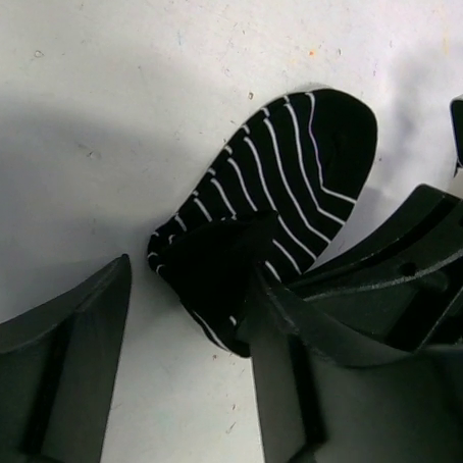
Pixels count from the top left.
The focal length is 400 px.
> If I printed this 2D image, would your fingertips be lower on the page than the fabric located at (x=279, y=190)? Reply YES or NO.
YES
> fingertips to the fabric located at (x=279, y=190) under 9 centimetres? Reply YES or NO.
YES
